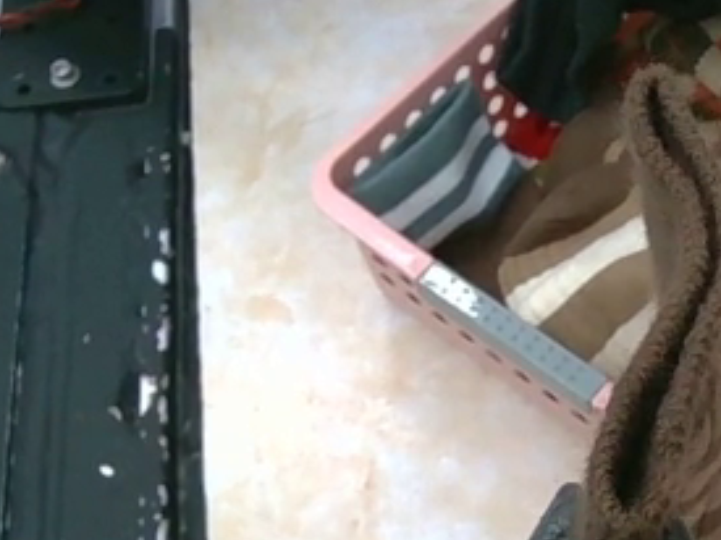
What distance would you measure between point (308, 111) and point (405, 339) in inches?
5.45

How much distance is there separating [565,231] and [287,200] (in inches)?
6.45

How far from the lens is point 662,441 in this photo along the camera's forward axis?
10.6 centimetres

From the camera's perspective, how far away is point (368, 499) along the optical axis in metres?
0.463

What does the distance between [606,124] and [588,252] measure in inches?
3.29

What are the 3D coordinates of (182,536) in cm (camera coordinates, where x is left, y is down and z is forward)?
(6.8, 10.6, 47.3)

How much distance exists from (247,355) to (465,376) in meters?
0.094

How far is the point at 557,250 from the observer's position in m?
0.419

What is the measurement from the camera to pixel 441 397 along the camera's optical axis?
0.480m

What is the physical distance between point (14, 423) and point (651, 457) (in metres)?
0.437

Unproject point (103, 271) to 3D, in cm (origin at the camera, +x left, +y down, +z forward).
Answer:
(10.8, 0.2, 54.3)

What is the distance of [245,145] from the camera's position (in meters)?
0.572

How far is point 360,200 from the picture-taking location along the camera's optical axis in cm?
45.1

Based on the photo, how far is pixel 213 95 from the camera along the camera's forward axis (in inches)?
23.35

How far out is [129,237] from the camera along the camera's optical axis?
551 mm

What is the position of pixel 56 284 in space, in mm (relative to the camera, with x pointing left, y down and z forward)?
(127, 8, 543)

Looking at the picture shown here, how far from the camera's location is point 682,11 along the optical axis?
462 mm
